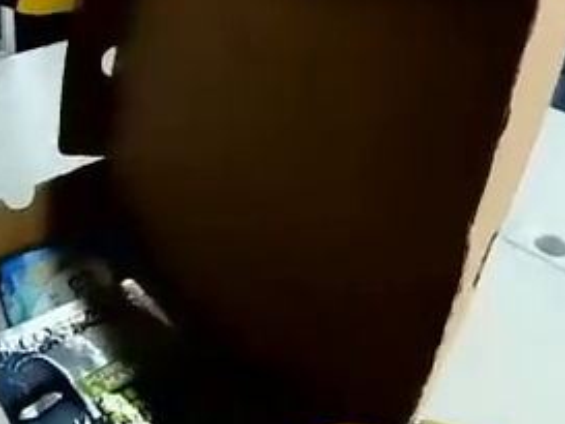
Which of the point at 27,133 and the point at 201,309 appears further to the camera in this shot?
the point at 27,133

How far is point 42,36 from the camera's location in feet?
0.86

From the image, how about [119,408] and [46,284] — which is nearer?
[119,408]

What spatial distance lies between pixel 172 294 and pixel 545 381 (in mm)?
258

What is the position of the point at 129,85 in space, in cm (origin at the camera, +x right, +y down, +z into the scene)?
(-10.4, -8.1, 26.9)

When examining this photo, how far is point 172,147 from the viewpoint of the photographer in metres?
0.23

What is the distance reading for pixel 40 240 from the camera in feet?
1.02

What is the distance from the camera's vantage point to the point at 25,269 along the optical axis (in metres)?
0.29

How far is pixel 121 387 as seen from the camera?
19.2 centimetres

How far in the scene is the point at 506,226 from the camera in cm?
42.0

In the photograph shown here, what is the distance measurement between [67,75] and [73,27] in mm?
34

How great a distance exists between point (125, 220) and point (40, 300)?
0.292 ft

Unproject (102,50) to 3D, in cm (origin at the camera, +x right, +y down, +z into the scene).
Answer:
(-13.3, -11.0, 27.8)

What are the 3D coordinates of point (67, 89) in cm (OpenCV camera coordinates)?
(-16.1, -8.5, 28.3)

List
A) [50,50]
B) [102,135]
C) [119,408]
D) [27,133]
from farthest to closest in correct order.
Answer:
[50,50], [27,133], [102,135], [119,408]

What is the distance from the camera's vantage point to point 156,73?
23.5 cm

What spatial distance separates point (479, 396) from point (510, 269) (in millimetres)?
155

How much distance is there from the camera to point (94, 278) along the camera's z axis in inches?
11.09

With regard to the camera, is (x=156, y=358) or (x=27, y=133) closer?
(x=156, y=358)

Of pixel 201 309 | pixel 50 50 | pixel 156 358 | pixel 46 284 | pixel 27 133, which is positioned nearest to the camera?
pixel 156 358

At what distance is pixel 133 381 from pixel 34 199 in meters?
0.18

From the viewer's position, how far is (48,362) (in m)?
0.20

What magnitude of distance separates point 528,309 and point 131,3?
0.38m
